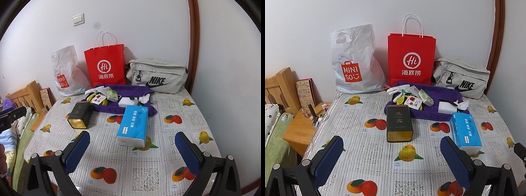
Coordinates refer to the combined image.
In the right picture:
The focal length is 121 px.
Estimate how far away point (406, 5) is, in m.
0.47
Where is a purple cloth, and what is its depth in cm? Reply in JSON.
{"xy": [435, 113], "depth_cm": 44.6}
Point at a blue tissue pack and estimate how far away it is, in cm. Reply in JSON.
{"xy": [465, 132], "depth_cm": 33.7}
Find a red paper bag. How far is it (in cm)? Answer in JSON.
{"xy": [411, 59], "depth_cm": 54.5}
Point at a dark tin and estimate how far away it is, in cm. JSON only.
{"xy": [399, 126], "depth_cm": 36.2}
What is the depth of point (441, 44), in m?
0.60
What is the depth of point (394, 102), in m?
0.51
